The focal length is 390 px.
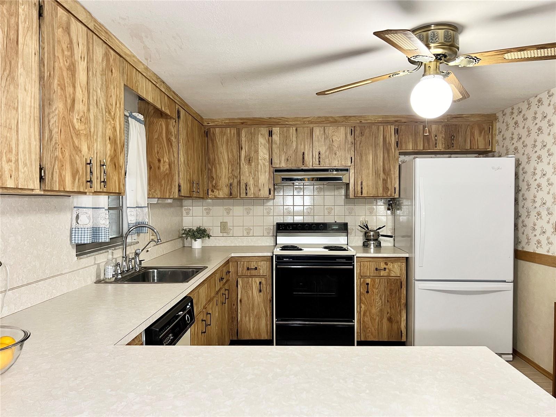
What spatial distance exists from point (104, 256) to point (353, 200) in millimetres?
2655

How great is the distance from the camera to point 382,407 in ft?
3.07

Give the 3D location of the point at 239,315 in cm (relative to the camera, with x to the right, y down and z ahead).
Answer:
(-37, 104, 376)

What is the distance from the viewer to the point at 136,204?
9.05 ft

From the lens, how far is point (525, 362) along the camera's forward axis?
325cm

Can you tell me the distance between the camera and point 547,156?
301 centimetres

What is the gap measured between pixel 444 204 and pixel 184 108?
7.73 ft

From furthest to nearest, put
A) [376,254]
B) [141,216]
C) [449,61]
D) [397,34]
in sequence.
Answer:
[376,254], [141,216], [449,61], [397,34]

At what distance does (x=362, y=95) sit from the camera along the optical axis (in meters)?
3.11

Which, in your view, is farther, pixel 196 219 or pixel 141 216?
pixel 196 219

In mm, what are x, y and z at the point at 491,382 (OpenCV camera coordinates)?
(595, 486, 1078)

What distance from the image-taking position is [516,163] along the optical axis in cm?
345

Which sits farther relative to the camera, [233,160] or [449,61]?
[233,160]

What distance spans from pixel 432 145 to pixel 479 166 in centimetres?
67

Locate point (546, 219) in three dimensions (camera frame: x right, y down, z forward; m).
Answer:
(2.10, 0.08, 3.02)

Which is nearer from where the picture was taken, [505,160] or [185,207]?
[505,160]

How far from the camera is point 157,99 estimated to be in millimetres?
2676

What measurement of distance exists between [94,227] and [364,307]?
8.15ft

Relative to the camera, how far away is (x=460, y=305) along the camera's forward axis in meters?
3.26

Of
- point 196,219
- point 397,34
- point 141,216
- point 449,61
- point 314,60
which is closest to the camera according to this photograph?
point 397,34

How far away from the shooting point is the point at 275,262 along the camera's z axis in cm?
370

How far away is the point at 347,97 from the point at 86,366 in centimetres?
270

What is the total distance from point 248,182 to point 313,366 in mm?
2944
